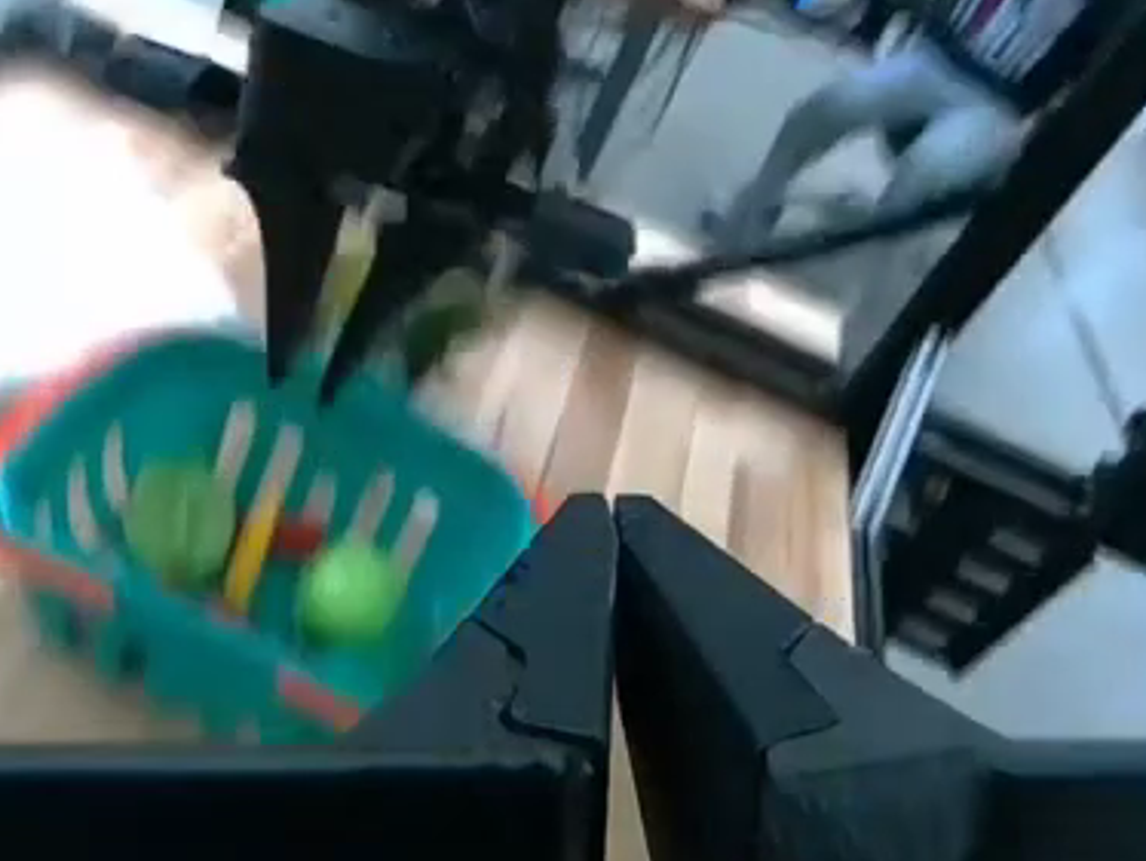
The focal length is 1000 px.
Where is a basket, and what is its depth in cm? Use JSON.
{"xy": [133, 412], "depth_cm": 48.0}
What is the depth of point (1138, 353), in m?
3.300
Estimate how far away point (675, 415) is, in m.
0.738
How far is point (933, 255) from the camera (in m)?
0.710
